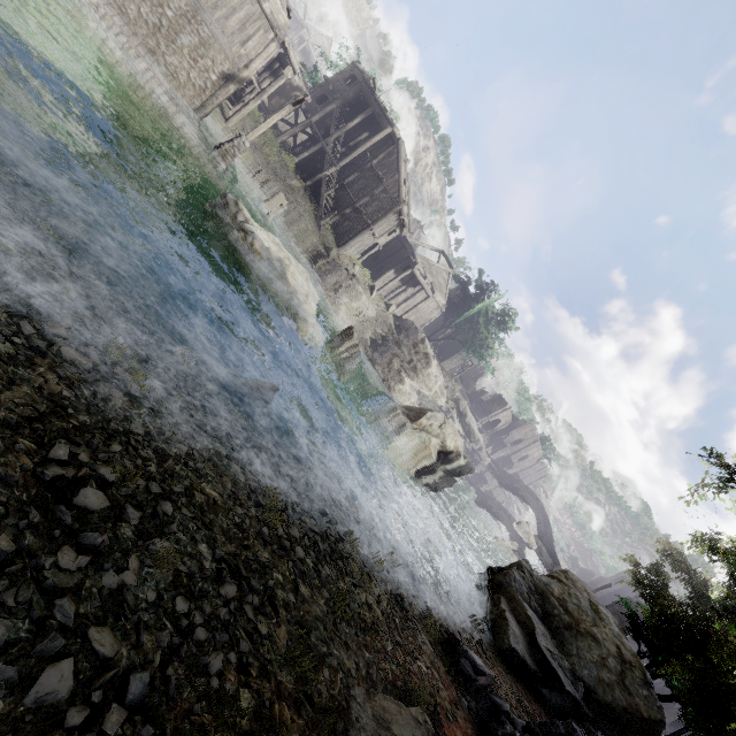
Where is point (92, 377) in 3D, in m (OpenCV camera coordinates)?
(-3.27, 0.12, 4.36)

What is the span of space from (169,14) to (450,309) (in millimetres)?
40264

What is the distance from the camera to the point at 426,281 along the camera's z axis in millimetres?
39750

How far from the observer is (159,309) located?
292 inches

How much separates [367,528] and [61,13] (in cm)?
1955

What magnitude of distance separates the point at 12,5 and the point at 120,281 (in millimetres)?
10416

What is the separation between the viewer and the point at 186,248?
36.3ft

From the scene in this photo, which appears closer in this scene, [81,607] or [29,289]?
[81,607]

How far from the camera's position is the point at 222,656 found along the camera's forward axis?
10.3 feet

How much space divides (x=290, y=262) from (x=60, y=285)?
35.3 ft

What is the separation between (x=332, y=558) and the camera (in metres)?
6.29

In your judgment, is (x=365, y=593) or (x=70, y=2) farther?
(x=70, y=2)

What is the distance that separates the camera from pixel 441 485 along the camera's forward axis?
81.8 feet

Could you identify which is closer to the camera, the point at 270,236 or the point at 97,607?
the point at 97,607

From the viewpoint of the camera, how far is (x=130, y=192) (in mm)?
9930

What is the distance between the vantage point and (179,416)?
17.7ft

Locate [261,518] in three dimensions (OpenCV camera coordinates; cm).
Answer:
(-150, 212, 520)

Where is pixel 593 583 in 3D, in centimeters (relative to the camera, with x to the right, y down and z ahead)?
(4728, 4512, 7700)

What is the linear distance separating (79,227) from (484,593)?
674 inches

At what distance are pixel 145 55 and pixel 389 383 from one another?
23.1m

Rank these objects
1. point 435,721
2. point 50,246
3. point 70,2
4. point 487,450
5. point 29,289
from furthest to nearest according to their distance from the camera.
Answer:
point 487,450 > point 70,2 > point 50,246 > point 435,721 > point 29,289

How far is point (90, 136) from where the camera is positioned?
32.1 ft

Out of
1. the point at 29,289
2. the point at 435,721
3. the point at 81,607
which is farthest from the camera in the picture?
the point at 435,721
